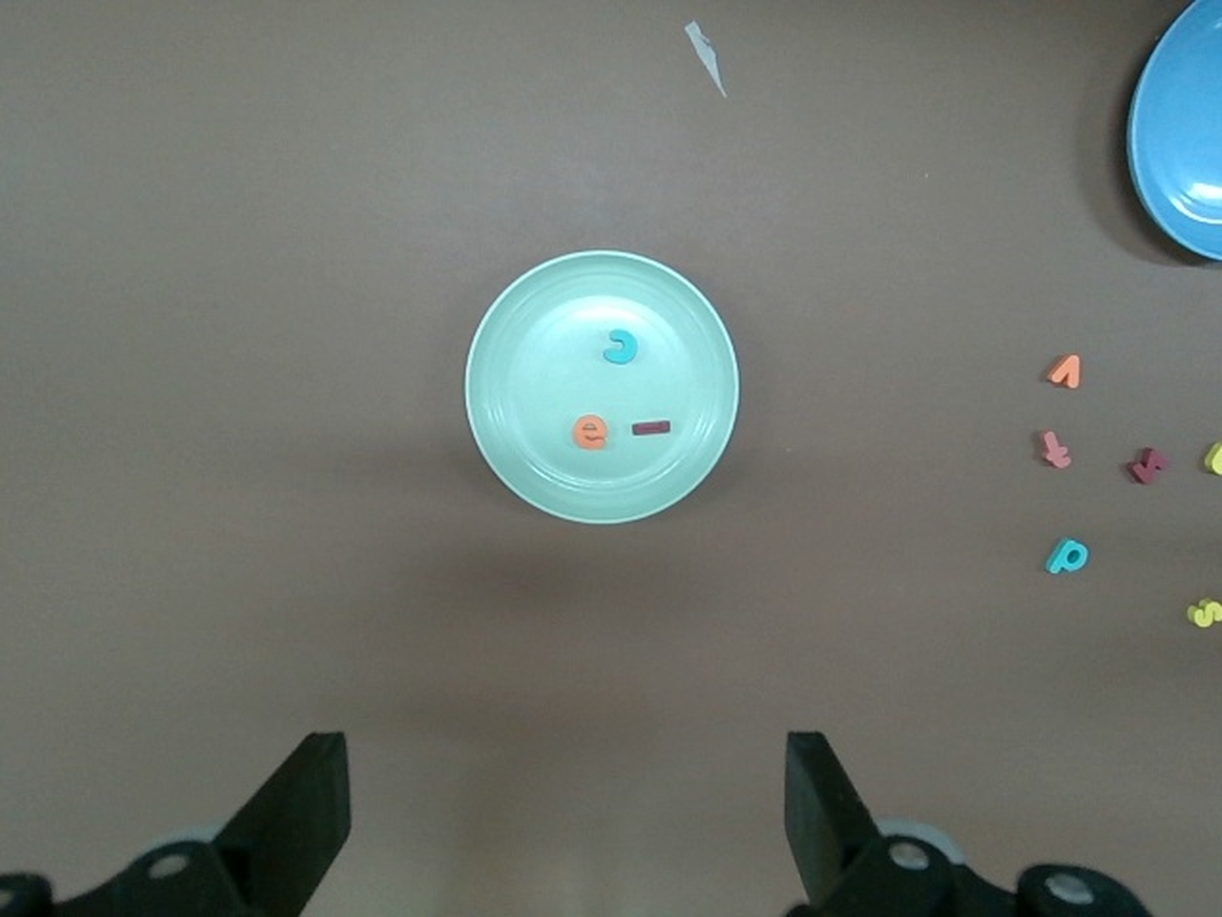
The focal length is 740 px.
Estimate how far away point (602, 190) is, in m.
0.531
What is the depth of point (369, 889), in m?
0.643
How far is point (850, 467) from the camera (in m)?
0.585
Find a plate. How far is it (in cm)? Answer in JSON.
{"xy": [600, 363], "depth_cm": 55.0}
